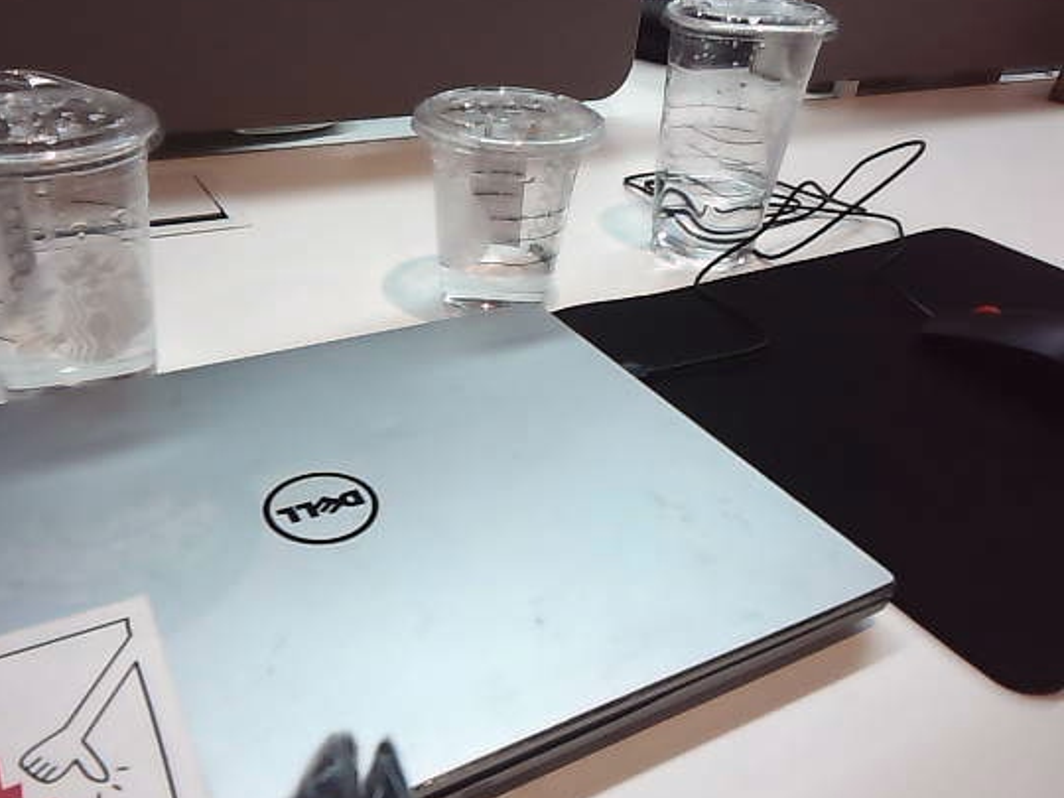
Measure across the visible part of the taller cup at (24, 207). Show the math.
True size ~ 12.9 cm
Edge pixels: (24, 71), (24, 389)
Size in the image = 389 - 71 = 318 px
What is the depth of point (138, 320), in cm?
37.9
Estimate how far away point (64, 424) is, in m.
0.353
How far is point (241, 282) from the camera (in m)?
0.516
